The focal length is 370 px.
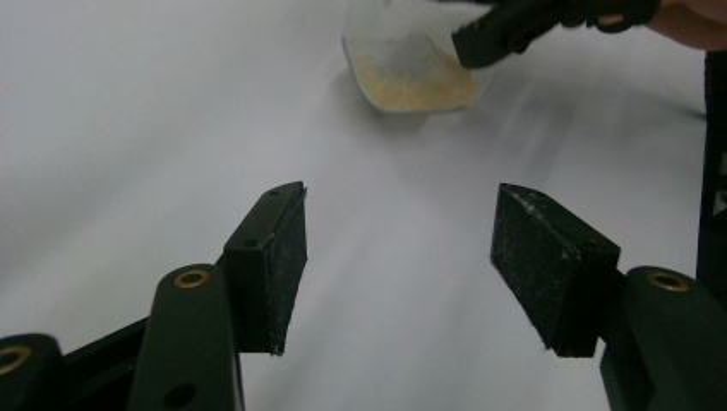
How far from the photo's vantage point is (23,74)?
0.184 metres

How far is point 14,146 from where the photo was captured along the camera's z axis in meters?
0.168

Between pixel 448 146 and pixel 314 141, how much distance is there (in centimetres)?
8.3

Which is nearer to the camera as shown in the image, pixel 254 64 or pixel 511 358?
pixel 511 358

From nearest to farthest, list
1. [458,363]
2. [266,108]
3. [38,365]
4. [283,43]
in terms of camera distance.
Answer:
[38,365], [458,363], [266,108], [283,43]

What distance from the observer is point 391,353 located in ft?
0.550

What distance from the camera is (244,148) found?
0.644 feet

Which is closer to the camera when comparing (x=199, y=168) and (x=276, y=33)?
(x=199, y=168)

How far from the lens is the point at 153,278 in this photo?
15.8cm

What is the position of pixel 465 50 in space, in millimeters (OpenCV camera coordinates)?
(43, -66, 158)

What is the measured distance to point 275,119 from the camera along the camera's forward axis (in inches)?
8.24

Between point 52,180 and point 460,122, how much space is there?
0.727 feet

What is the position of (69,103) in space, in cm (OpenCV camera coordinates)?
(-14.6, -5.1, 18.4)

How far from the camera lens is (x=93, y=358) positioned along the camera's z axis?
0.063m

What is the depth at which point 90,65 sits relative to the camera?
0.642 feet

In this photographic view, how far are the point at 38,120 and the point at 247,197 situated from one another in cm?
10.4

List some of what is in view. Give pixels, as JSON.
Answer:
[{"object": "container", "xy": [408, 72]}]
